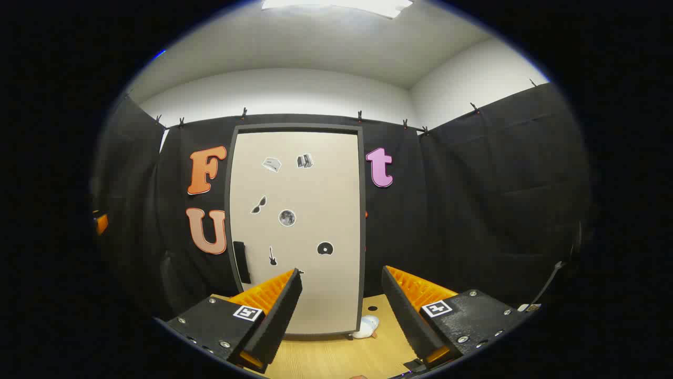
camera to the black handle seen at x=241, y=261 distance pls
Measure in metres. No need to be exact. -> 0.31 metres
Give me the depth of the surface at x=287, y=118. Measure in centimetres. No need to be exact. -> 99 centimetres
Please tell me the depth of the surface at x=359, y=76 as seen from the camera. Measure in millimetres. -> 1586 millimetres
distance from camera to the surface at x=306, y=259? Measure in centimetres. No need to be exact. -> 33 centimetres
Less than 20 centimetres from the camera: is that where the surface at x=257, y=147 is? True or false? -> false
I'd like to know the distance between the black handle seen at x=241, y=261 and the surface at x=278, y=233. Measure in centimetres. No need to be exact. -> 12 centimetres
